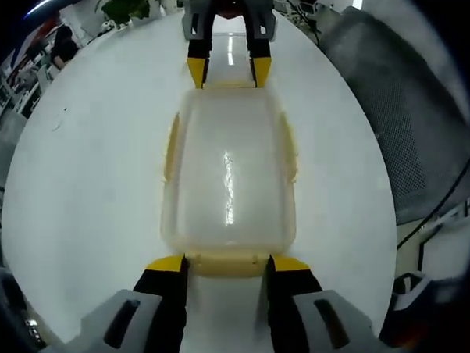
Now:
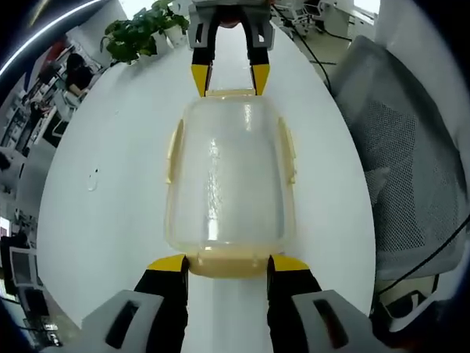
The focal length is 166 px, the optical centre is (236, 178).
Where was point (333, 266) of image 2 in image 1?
[350, 192]
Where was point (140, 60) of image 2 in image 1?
[130, 24]
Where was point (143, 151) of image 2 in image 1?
[119, 79]
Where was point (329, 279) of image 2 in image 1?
[348, 211]
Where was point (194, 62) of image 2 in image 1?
moved
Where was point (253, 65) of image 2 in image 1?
moved
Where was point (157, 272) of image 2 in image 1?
on the gripper
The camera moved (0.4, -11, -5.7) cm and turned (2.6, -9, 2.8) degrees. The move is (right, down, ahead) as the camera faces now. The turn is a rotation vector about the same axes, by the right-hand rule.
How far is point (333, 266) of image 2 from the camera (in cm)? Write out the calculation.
In image 1: (350, 192)
Lens distortion: too large to triangulate
Depth by eye ≈ 17.9 cm
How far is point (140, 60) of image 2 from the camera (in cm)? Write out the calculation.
In image 1: (130, 24)
Lens distortion: too large to triangulate
Depth by eye ≈ 55.4 cm
